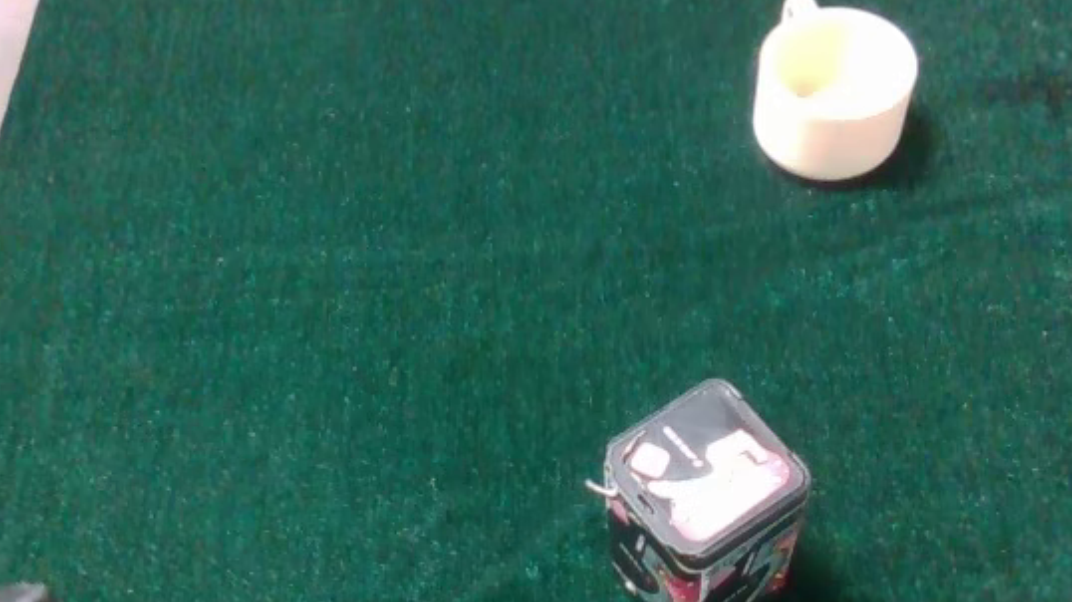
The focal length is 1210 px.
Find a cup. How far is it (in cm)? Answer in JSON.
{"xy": [835, 64], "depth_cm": 47.3}
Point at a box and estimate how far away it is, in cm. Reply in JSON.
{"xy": [702, 491], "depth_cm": 31.3}
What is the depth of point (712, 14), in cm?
52.1
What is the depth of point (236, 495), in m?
0.42
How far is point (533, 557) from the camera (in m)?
0.39
